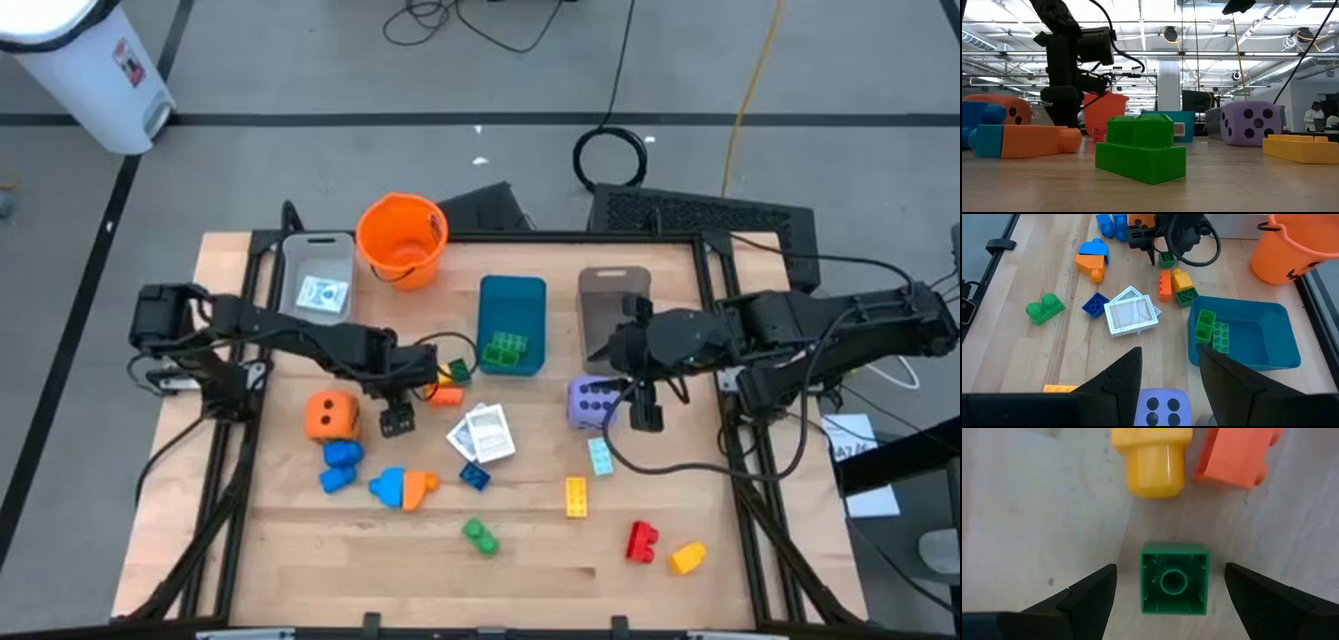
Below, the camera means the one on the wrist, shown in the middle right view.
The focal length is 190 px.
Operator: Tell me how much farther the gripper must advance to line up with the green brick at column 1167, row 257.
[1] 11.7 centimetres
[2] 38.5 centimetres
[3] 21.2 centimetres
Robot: 2
